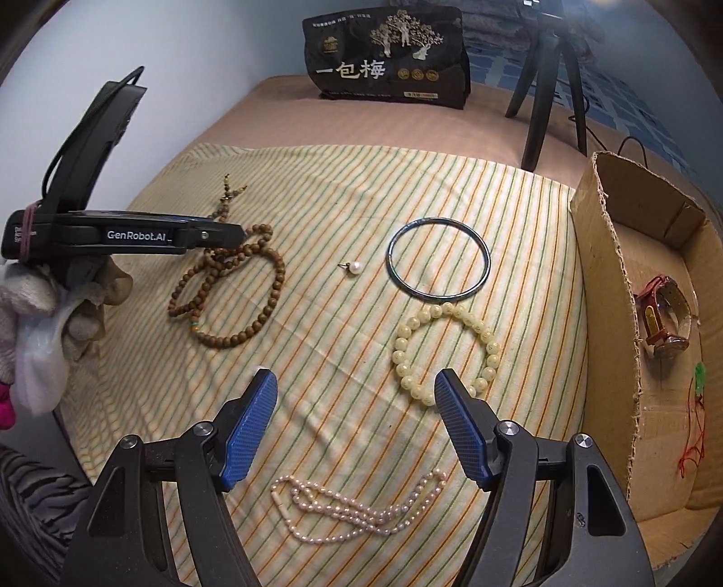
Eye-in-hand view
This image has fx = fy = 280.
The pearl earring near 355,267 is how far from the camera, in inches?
7.1 inches

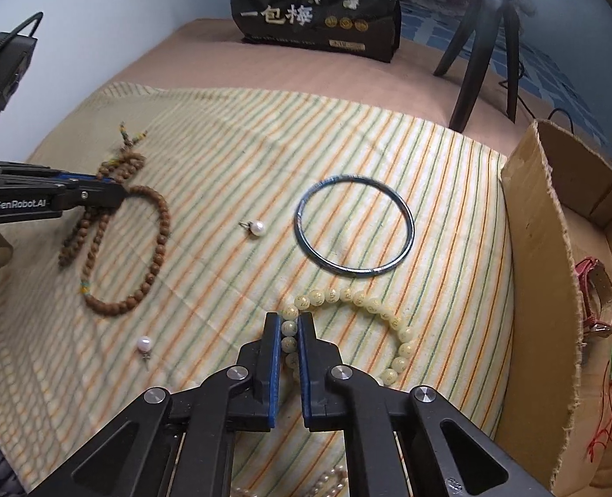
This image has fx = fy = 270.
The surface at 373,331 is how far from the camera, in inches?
4.9 inches

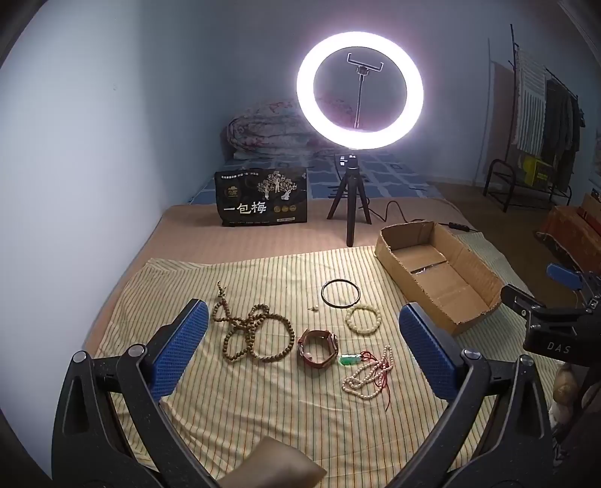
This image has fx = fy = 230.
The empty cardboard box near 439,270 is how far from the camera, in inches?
16.6 inches

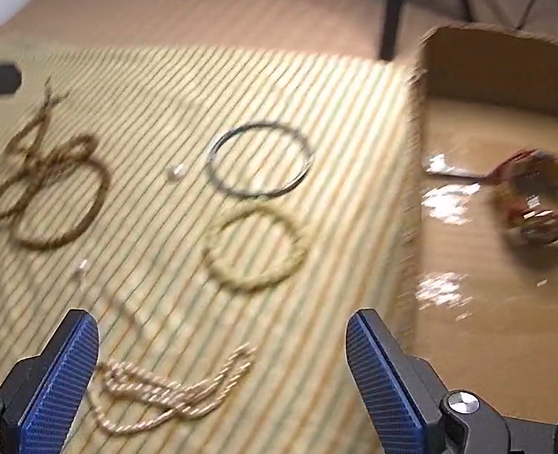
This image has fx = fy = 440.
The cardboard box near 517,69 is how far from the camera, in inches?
10.5 inches

